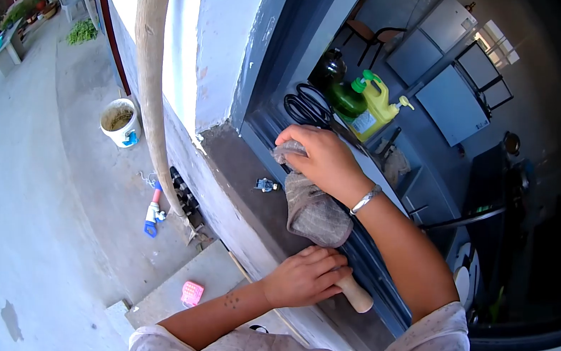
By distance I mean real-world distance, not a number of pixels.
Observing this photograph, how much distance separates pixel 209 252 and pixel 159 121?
97.8 cm

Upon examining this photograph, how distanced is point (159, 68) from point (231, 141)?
0.663 ft

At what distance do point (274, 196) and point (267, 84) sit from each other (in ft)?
0.623

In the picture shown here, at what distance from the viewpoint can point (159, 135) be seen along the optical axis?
13.23 inches

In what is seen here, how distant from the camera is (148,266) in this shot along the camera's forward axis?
3.508ft

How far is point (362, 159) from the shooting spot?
43.7cm

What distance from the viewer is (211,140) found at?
15.14 inches

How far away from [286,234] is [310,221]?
5.3 centimetres

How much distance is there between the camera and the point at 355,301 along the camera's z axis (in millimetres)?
329

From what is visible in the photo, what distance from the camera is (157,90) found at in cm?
25.0

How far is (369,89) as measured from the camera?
0.580 meters

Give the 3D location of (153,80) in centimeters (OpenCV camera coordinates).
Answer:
(-16.1, -12.4, 22.8)

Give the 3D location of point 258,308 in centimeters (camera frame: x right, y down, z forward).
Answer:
(-3.4, 21.5, 30.8)

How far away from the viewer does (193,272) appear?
3.370 ft

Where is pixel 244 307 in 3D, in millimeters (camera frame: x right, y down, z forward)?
(-56, 211, 302)

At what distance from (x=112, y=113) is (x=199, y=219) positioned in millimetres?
1002

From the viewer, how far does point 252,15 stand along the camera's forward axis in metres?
0.198

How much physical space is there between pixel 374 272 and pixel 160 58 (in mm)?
475
